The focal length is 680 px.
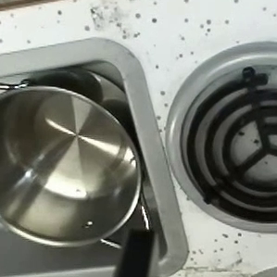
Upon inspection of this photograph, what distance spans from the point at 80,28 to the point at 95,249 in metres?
0.169

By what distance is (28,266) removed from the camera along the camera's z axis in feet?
1.701

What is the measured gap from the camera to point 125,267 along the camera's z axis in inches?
5.30

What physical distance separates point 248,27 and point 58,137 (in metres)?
0.170

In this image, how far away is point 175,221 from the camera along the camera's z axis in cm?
46.7

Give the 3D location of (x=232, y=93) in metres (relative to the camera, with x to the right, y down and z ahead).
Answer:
(0.057, -0.027, 0.407)

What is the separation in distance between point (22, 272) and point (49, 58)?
0.172 m

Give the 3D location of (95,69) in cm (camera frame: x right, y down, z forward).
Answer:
(-2.7, -4.4, 44.4)

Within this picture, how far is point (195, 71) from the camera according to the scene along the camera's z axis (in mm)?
415

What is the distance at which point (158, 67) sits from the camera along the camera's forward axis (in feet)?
1.384

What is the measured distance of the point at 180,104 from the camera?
420 millimetres

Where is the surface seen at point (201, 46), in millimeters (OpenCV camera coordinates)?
(38, -55, 409)

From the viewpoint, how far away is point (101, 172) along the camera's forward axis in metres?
0.493

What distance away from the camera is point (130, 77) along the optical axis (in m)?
0.428

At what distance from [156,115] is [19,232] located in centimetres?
14.7

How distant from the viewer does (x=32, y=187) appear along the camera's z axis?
20.34 inches
